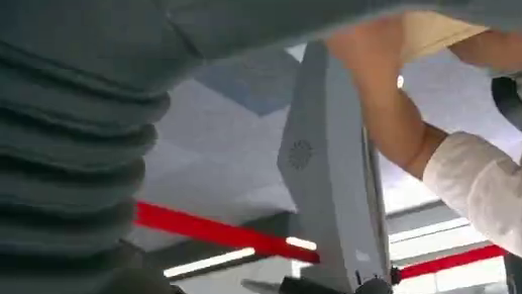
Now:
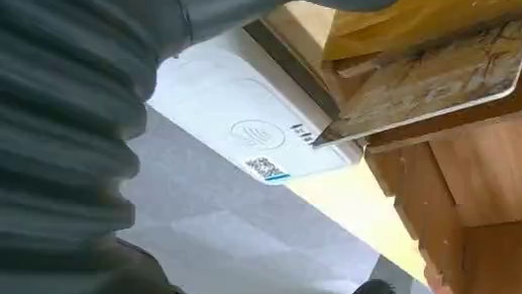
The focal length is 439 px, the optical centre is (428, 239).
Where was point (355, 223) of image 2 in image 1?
out of view
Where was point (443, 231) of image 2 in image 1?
out of view
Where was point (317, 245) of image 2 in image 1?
[235, 147]
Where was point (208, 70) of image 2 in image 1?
out of view
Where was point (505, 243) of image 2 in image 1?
out of view
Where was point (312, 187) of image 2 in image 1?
out of view
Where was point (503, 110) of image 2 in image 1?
out of view
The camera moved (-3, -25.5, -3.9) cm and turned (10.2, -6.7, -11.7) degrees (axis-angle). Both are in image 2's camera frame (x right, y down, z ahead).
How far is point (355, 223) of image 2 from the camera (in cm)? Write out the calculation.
In image 1: out of view, so can't triangulate
Depth by eye ≈ 42.8 cm
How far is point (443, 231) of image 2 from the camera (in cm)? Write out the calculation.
In image 1: out of view, so can't triangulate
Depth by eye ≈ 22.9 cm
